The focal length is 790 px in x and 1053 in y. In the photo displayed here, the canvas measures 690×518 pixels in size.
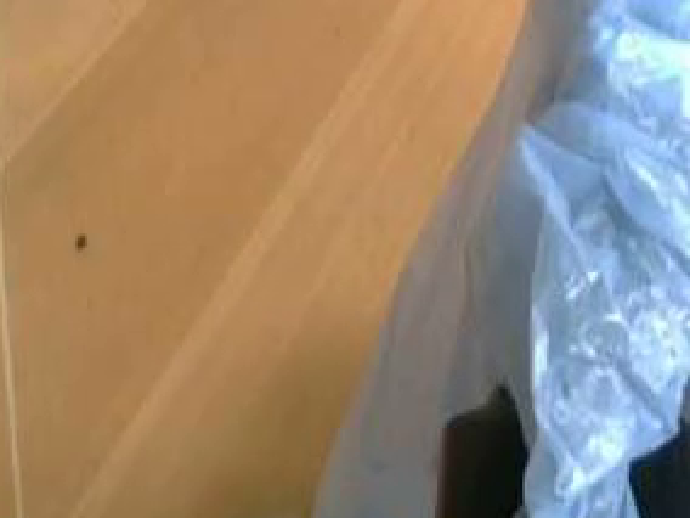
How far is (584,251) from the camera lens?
90 mm

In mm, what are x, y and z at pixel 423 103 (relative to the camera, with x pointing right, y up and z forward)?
(56, 78, 544)

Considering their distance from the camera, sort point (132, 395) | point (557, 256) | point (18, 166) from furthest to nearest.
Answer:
point (18, 166)
point (132, 395)
point (557, 256)

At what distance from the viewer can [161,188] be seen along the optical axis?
19.84 inches

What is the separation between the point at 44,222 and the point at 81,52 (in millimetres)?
100

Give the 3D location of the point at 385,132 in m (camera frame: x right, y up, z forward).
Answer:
(0.029, 0.061, 0.530)

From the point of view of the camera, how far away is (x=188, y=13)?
1.869ft

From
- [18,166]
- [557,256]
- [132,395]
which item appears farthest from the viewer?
[18,166]

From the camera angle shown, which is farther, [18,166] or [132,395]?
[18,166]

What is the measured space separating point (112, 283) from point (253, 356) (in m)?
0.09

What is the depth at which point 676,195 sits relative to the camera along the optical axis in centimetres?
9.0

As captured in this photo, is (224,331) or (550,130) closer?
(550,130)

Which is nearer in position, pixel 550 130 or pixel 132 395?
pixel 550 130

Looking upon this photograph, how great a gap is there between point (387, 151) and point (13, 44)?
237 millimetres

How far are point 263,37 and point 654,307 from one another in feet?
1.62

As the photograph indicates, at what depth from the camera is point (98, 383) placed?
44.6cm

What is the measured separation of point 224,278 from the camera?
47.6cm

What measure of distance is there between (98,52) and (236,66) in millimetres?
85

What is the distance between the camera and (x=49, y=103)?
0.53 metres

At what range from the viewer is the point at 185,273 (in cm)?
47.8

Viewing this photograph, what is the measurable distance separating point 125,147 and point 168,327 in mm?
101

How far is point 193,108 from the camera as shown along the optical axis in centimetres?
53.3

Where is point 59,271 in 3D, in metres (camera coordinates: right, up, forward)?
(-0.155, -0.007, 0.476)
